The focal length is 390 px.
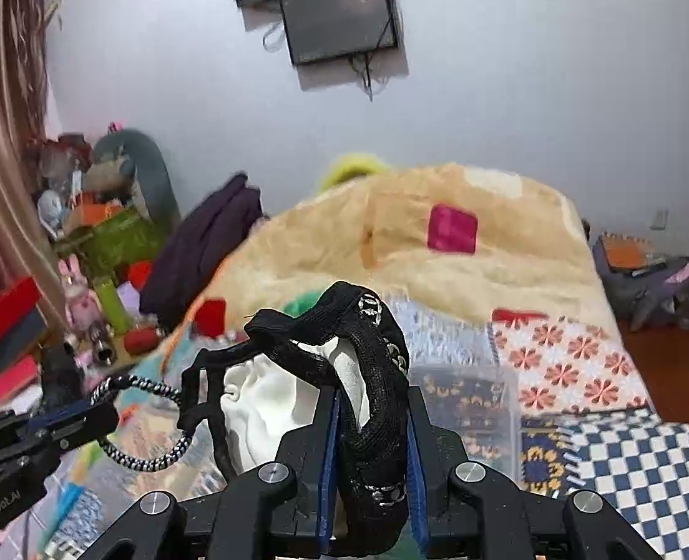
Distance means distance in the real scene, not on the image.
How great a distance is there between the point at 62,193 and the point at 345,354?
208.5cm

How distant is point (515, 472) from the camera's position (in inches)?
6.48

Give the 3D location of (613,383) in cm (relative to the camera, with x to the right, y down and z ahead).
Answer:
(29.5, 10.9, 33.8)

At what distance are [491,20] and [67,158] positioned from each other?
1.98 meters

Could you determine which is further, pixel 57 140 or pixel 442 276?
pixel 57 140

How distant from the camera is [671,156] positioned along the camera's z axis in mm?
1073

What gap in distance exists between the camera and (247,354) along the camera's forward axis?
17.8cm

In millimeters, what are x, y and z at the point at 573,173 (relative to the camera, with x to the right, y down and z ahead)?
(870, -425, 1260)

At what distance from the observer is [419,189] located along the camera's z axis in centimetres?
68.6

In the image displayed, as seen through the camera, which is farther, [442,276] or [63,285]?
[63,285]

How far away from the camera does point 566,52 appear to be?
1039 mm

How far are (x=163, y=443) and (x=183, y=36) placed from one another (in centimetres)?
166.7

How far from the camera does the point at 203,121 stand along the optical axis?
1513mm

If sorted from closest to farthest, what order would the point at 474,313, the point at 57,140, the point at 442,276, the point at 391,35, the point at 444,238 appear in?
the point at 474,313 < the point at 442,276 < the point at 444,238 < the point at 391,35 < the point at 57,140

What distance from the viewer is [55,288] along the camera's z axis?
143.5 cm

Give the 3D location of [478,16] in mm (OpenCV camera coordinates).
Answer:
(453, -940, 1068)

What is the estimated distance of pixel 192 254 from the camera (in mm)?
825

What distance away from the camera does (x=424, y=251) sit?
0.63 meters

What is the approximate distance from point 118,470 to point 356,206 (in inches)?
22.66

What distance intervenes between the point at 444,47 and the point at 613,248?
941 mm

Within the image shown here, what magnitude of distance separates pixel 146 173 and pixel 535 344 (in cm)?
169.2

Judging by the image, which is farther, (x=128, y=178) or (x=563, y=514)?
(x=128, y=178)

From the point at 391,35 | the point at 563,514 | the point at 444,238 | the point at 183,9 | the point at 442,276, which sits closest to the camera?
the point at 563,514
